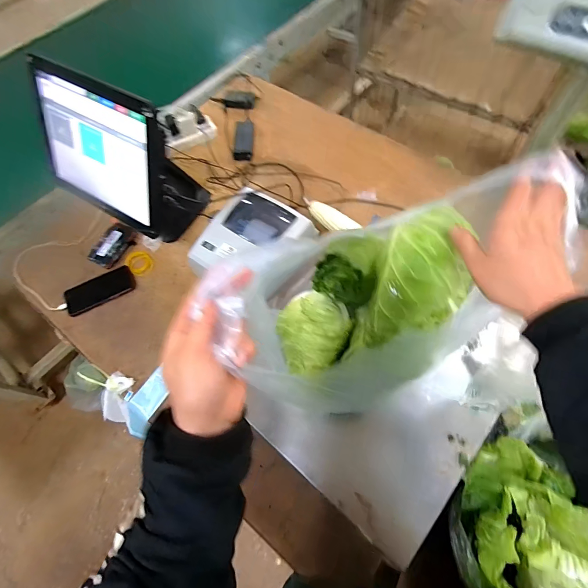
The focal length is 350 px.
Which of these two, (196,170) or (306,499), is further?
(196,170)

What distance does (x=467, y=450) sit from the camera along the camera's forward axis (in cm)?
54.0

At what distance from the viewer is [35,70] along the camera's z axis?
0.699 metres

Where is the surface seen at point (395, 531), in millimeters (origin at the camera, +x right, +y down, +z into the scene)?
(149, 347, 505)

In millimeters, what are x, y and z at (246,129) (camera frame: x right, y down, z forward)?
(-143, -490, 1027)

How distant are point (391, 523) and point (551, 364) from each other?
359mm

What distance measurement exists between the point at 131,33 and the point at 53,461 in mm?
1811

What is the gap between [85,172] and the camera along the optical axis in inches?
30.18

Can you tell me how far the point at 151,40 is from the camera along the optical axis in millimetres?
1471

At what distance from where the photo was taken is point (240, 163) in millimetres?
1013

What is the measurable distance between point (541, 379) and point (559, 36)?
0.347 metres

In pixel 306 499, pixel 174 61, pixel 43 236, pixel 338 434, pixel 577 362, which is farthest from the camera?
pixel 174 61

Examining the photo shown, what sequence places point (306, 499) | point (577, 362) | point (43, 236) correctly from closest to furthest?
point (577, 362), point (306, 499), point (43, 236)

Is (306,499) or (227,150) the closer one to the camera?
(306,499)

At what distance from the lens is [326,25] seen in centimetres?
137.9

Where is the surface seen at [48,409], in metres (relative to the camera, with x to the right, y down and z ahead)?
(-0.979, 0.462, 1.377)

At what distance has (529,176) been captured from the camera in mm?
369

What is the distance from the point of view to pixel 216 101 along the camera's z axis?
3.552 ft

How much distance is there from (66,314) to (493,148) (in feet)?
4.766

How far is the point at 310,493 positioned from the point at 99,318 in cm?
60.5

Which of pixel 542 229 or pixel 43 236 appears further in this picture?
pixel 43 236

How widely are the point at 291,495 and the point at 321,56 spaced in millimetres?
2389

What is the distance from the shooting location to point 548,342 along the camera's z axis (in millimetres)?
298
